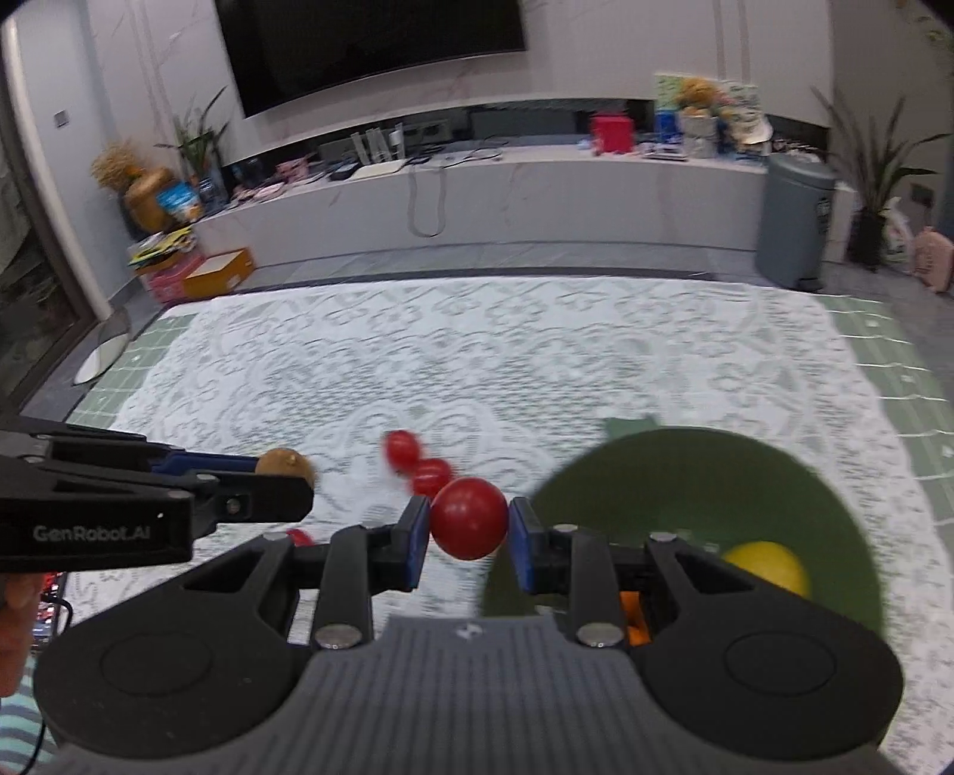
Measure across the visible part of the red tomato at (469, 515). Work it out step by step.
Real span: about 2.6 cm
Opposite edges: (469, 477), (469, 559)
Span in the image = 559 - 477 = 82 px
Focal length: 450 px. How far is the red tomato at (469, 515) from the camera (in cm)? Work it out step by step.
Depth = focal length * real span / span in the image = 450 * 2.6 / 82 = 14.3 cm
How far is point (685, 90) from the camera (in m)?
1.16
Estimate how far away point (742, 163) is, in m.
1.18
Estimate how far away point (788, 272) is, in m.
1.12
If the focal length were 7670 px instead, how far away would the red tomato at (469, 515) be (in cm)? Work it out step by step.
Depth = focal length * real span / span in the image = 7670 * 2.6 / 82 = 243.2 cm
